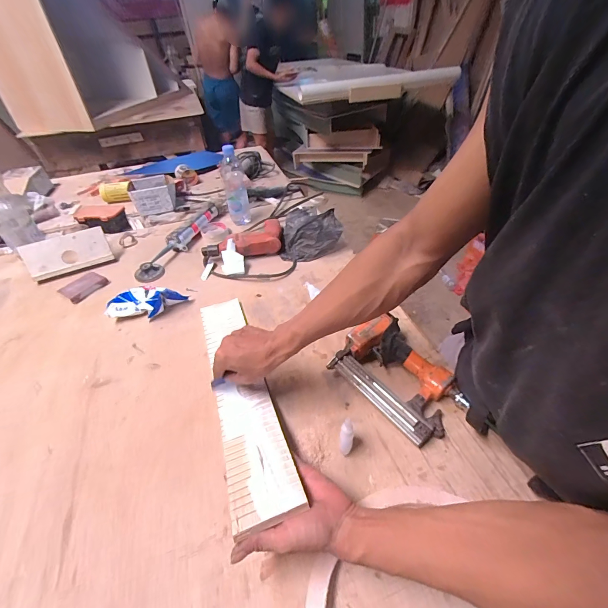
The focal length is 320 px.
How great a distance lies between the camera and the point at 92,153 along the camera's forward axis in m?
2.155

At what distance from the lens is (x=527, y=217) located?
256 millimetres

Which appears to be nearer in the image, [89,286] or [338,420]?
[338,420]

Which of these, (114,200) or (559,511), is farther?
(114,200)

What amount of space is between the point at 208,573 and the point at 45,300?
72.8cm

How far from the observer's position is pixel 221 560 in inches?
16.66

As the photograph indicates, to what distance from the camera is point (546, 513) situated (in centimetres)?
29.2

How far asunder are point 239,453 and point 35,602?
27.7cm

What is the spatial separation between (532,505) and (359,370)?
316 millimetres

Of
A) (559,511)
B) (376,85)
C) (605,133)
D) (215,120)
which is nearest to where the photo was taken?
(605,133)

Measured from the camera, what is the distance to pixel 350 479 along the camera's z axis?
1.611 ft

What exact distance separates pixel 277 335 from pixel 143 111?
7.941 feet

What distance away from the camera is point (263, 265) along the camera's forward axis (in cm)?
88.8

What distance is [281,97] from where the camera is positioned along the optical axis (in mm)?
2442

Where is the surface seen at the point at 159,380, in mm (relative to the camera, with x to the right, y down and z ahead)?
(-277, 147, 627)

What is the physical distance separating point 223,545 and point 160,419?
0.228 m

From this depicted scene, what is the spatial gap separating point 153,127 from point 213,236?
173.8 centimetres

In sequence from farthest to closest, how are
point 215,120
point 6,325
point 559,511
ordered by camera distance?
point 215,120
point 6,325
point 559,511

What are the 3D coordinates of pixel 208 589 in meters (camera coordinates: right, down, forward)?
(-0.116, 0.347, 0.404)

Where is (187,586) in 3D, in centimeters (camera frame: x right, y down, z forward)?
(-14.2, 34.4, 40.6)

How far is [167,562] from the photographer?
0.422m

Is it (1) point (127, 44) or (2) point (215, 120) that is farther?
(2) point (215, 120)

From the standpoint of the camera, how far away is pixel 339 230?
0.880 metres
